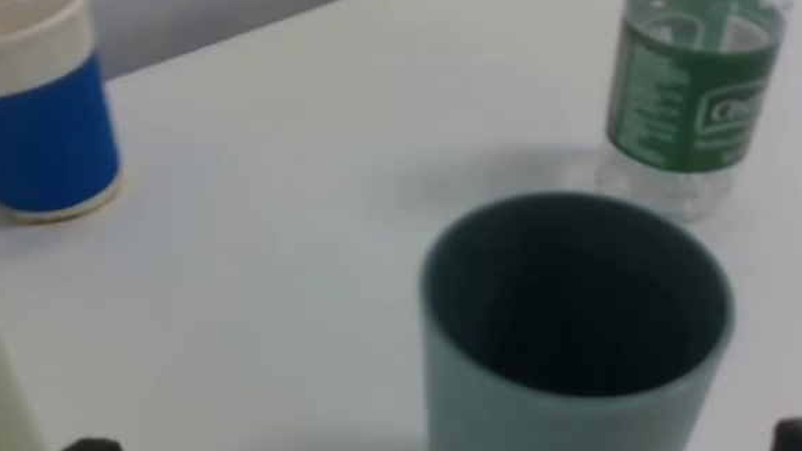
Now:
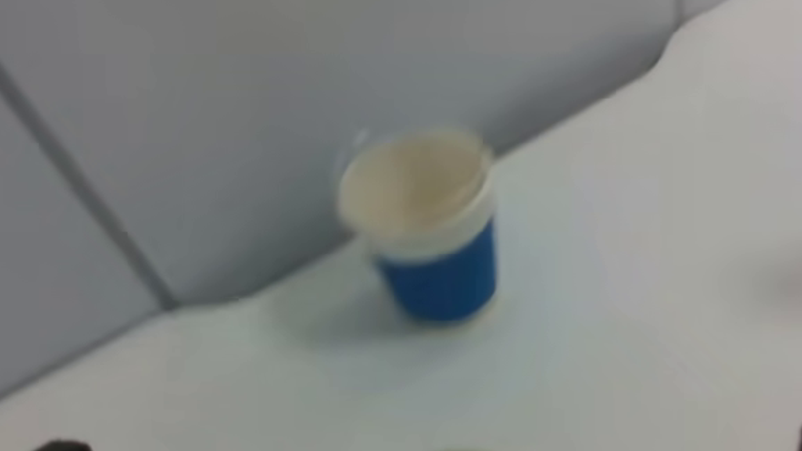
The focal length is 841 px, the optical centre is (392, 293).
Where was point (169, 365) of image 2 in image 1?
out of view
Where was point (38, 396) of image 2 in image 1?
out of view
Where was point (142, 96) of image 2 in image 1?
out of view
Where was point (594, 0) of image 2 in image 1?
out of view
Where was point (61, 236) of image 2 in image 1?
out of view
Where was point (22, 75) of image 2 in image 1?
out of view
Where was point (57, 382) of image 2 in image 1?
out of view
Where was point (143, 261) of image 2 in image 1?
out of view
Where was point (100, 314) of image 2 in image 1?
out of view
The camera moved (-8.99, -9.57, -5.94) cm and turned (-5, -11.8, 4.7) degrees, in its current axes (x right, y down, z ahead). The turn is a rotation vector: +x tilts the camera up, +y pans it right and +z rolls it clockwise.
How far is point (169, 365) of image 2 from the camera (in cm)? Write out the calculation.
In image 1: out of view, so can't triangulate
Depth by eye ~ 47.8 cm
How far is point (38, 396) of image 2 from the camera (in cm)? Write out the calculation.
In image 1: out of view, so can't triangulate
Depth by eye ~ 48.7 cm
